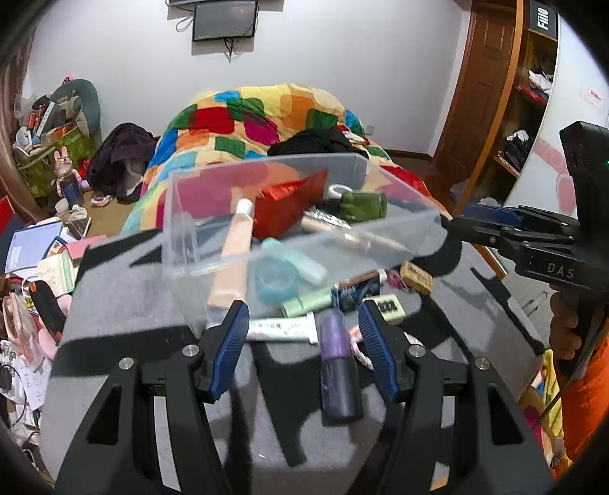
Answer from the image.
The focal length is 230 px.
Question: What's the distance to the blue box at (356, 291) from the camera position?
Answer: Measured from the camera, the blue box at (356, 291) is 19.6 cm away.

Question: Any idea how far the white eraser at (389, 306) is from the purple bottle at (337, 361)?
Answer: The purple bottle at (337, 361) lies at a distance from the white eraser at (389, 306) of about 7.3 cm.

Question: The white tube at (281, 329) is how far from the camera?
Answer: Along the camera's viewing axis, the white tube at (281, 329) is 16.8 cm out.

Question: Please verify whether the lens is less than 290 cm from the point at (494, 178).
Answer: yes

